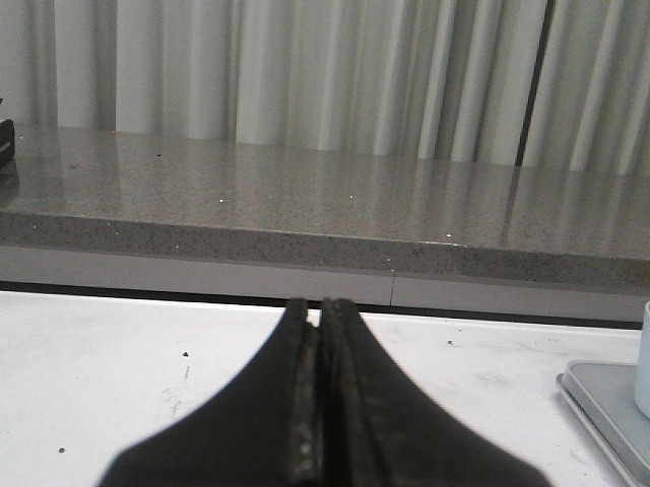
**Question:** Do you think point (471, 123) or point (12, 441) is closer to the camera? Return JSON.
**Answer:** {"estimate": "point (12, 441)"}

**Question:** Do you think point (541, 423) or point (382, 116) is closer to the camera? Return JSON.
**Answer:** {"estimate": "point (541, 423)"}

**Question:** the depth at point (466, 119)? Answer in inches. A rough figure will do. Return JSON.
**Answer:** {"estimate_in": 46}

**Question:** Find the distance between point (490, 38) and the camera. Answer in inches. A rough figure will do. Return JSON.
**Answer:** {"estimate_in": 44}

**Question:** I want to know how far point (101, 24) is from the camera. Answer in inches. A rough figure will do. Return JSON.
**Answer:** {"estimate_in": 43}

